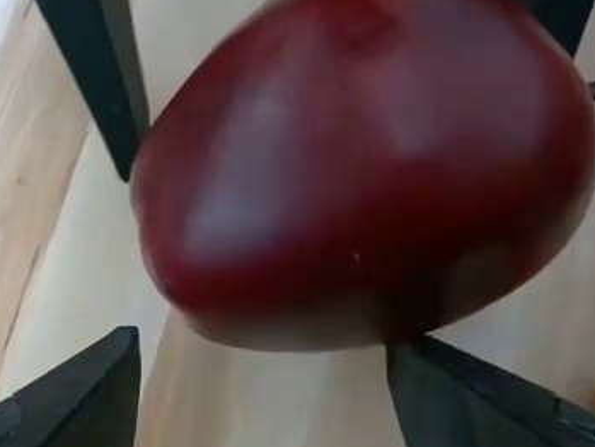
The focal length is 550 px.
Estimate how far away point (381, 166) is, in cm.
7.7
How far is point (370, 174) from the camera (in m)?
0.078
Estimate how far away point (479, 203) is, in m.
0.077
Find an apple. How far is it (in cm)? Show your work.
Location: (365, 173)
Endpoints: (166, 296), (551, 39)
Size in the image = √((551 − 166)² + (296 − 39)²) = 463 px
Physical size ≈ 7.1 cm
Distance from the camera = focal length × physical size / size in the image = 550 × 7.1 / 463 = 8.4 cm
